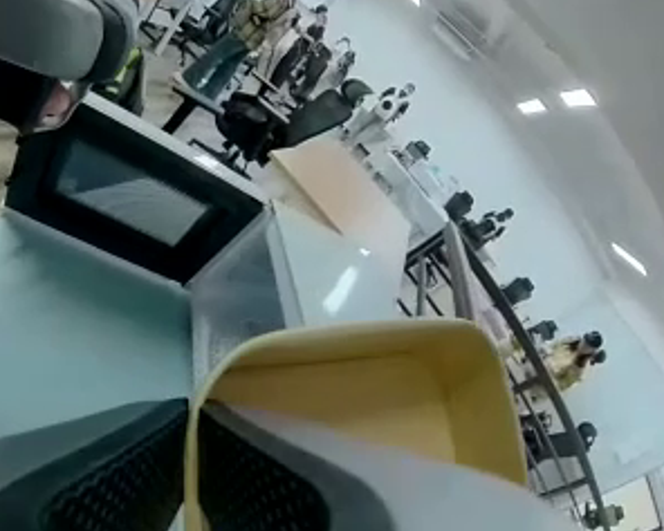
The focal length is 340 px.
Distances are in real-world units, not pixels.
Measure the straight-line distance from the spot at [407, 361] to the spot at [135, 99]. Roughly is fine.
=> 51 inches
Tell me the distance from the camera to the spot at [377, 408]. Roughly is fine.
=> 7 inches
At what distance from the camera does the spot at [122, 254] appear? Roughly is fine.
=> 21 inches
